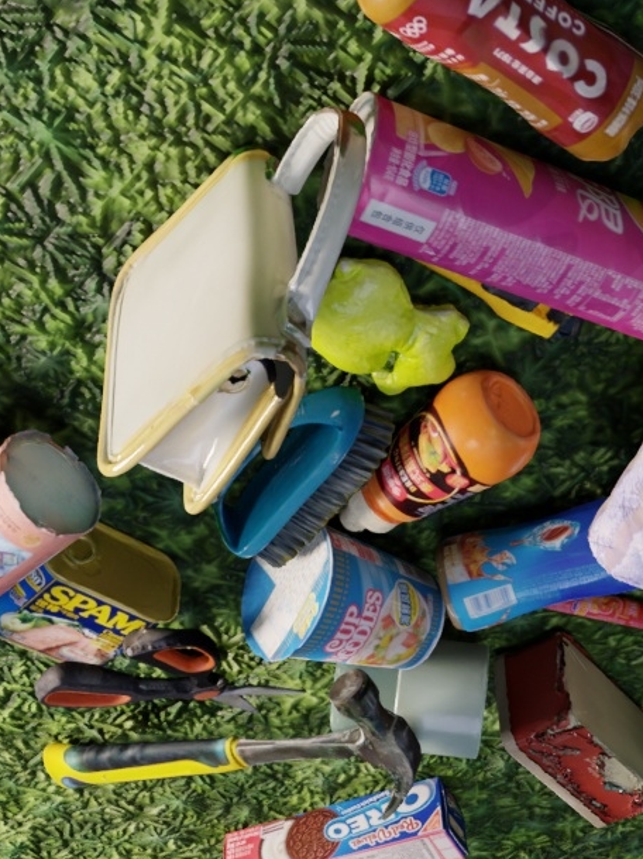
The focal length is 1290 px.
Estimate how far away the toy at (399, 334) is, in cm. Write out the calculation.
Endpoints: (323, 295), (455, 366)
Physical size ≈ 8.4 cm
Size in pixels = sqrt((455 - 323)^2 + (366 - 295)^2) = 150 px
Distance = focal length * physical size / size in pixels = 1290 * 8.4 / 150 = 72.2 cm
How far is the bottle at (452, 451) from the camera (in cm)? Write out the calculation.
Endpoints: (339, 518), (539, 417)
Physical size ≈ 13.7 cm
Size in pixels = sqrt((539 - 339)^2 + (518 - 417)^2) = 224 px
Distance = focal length * physical size / size in pixels = 1290 * 13.7 / 224 = 78.9 cm
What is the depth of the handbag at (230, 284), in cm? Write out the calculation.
Endpoints: (312, 115), (199, 512)
Physical size ≈ 19.6 cm
Size in pixels = sqrt((312 - 199)^2 + (512 - 115)^2) = 413 px
Distance = focal length * physical size / size in pixels = 1290 * 19.6 / 413 = 61.2 cm
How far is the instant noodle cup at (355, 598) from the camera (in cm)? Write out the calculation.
Endpoints: (242, 594), (443, 605)
Physical size ≈ 13.3 cm
Size in pixels = sqrt((443 - 242)^2 + (605 - 594)^2) = 201 px
Distance = focal length * physical size / size in pixels = 1290 * 13.3 / 201 = 85.4 cm
